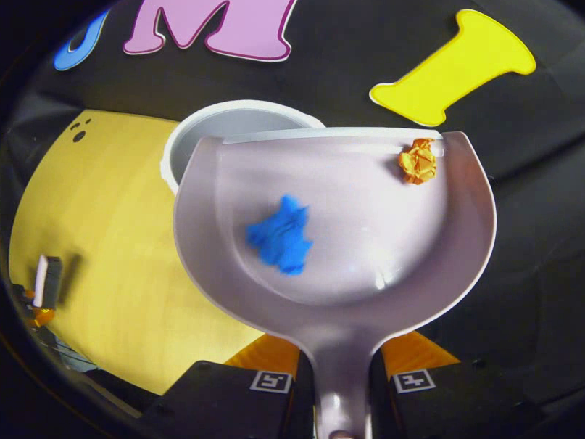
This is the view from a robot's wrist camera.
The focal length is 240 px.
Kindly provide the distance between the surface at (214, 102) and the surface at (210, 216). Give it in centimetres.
Around 40.2 cm, point to point.
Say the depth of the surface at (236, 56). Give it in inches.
11.5 in or so.
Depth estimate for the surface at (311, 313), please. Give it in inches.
Depth: 5.4 in.
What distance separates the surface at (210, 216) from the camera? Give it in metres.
Its depth is about 0.173 m.
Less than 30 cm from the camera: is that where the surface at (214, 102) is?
nope
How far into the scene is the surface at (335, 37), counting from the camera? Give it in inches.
Estimated at 9.0 in.
